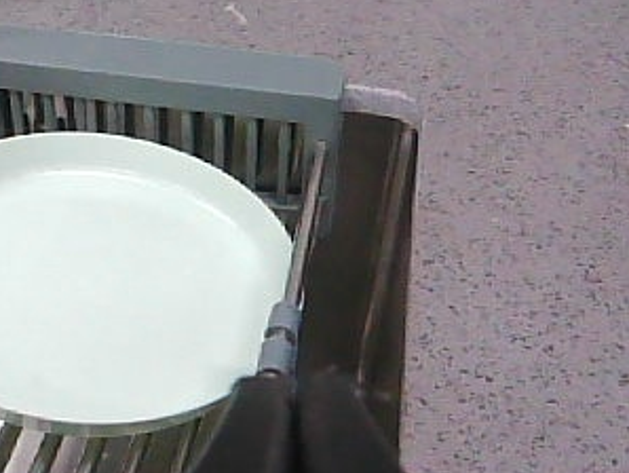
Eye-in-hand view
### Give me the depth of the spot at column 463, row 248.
About 41.4 centimeters.

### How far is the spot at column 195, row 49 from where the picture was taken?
About 52.8 centimeters.

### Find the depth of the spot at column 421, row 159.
About 46.3 centimeters.

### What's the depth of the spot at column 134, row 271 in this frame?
About 47.1 centimeters.

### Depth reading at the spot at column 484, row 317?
About 38.0 centimeters.

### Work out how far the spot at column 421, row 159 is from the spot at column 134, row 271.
About 14.0 centimeters.

